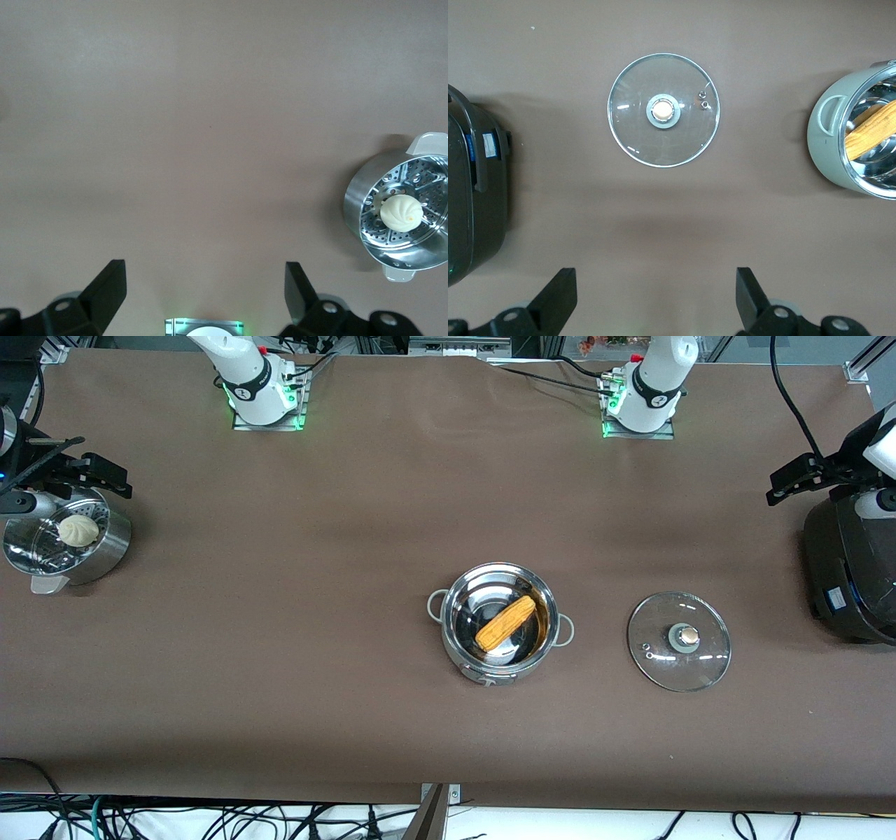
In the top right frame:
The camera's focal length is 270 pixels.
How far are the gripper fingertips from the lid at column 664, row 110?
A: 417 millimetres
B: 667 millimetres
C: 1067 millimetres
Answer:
A
